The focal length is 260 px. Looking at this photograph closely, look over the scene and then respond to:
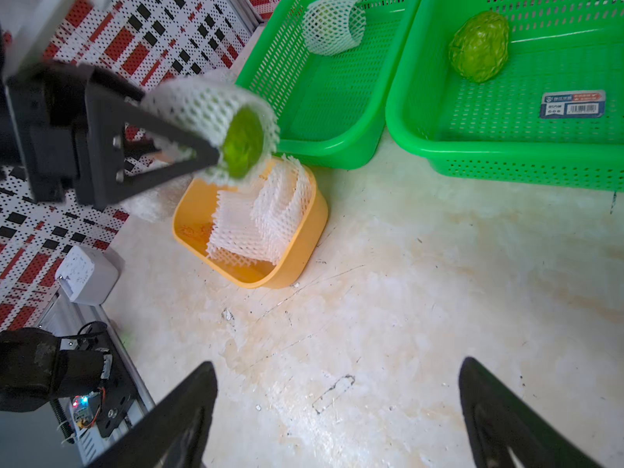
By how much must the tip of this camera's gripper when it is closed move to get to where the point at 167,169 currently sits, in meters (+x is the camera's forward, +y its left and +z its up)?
(0.107, 0.114, 0.094)

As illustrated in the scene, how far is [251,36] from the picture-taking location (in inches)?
29.87

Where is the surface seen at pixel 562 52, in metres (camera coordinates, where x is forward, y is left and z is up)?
(0.289, -0.302, 0.204)

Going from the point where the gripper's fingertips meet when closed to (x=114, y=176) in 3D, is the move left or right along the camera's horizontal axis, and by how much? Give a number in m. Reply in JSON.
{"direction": "left", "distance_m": 0.136}

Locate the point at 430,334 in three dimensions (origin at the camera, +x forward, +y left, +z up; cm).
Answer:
(26.4, -12.3, -9.7)

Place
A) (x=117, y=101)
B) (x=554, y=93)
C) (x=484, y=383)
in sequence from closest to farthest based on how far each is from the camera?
1. (x=484, y=383)
2. (x=117, y=101)
3. (x=554, y=93)

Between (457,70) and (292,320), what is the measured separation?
371mm

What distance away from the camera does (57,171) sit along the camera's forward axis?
170 millimetres

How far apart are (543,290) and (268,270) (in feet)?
1.04

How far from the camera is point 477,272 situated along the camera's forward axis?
0.26 meters

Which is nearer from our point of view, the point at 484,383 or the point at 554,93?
the point at 484,383

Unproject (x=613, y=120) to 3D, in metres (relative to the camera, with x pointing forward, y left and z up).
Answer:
(0.242, -0.309, 0.109)

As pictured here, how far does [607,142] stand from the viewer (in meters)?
0.24

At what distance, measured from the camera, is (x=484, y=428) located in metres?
0.08

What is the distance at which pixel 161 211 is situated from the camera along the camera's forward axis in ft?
1.46

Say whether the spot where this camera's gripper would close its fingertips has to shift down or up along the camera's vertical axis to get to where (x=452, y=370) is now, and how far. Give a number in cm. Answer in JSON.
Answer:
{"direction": "down", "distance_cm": 7.3}

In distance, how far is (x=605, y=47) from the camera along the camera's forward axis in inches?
10.57

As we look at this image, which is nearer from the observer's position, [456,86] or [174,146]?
[174,146]

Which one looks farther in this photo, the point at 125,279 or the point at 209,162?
the point at 125,279

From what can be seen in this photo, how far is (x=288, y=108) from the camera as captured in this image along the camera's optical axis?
0.50m

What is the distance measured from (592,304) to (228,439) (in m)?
0.41

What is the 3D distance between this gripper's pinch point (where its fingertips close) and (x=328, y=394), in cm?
22.9

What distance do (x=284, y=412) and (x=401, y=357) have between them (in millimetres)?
149

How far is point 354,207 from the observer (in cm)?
36.1

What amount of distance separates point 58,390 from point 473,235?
58.7 cm

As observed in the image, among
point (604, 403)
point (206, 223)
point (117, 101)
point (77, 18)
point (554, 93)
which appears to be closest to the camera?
point (117, 101)

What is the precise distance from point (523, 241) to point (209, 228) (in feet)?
1.50
